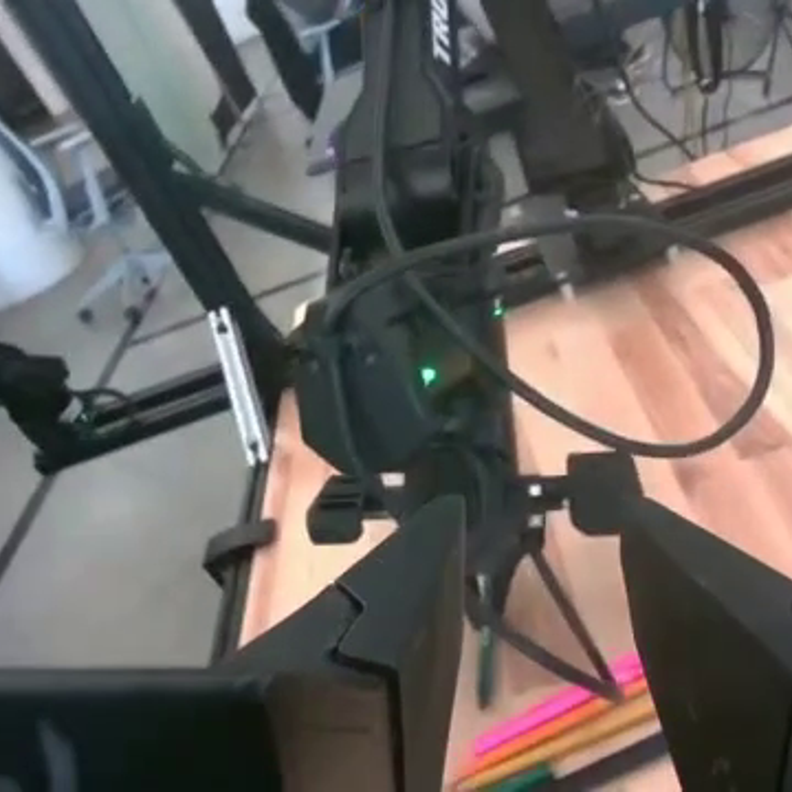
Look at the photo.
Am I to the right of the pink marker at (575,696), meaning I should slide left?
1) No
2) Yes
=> 1
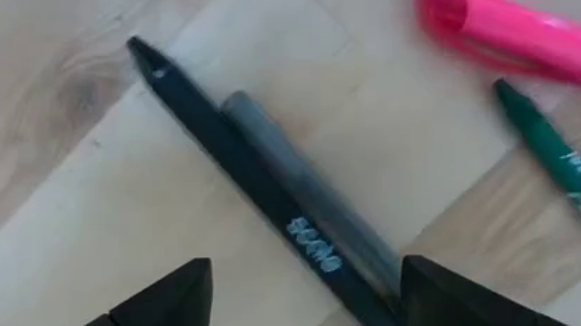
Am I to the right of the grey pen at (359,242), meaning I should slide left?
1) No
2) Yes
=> 1
